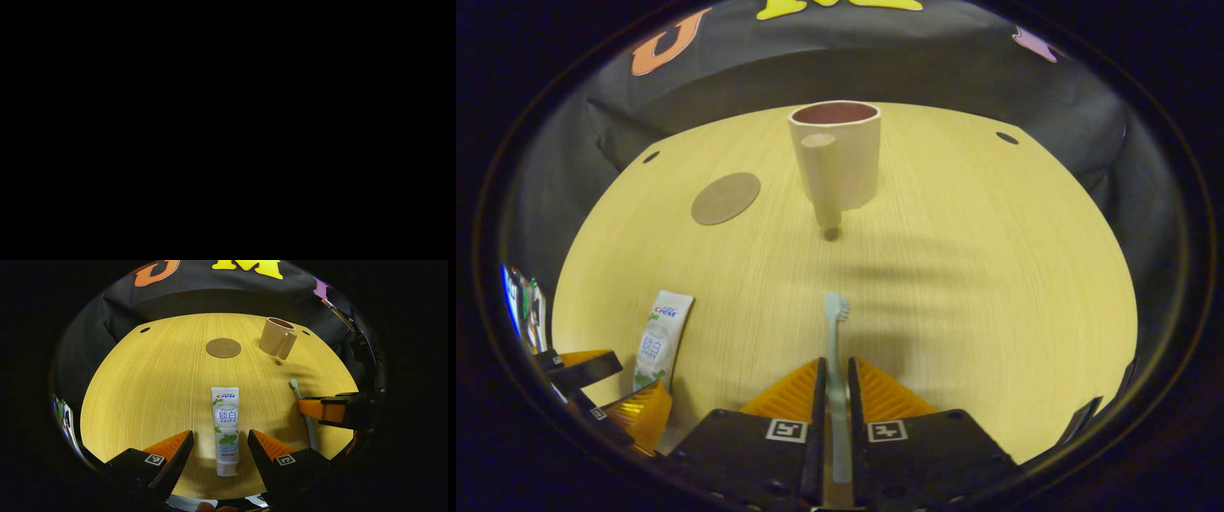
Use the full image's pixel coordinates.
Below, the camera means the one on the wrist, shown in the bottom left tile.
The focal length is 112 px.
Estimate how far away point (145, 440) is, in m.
0.136
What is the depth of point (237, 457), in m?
0.119
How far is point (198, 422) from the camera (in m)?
0.166
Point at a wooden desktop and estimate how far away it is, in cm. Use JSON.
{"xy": [139, 393], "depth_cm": 18.5}
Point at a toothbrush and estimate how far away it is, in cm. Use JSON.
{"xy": [294, 383], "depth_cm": 21.0}
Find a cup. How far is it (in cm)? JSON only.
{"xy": [274, 338], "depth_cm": 22.6}
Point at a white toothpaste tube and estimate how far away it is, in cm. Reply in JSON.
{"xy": [225, 424], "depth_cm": 13.7}
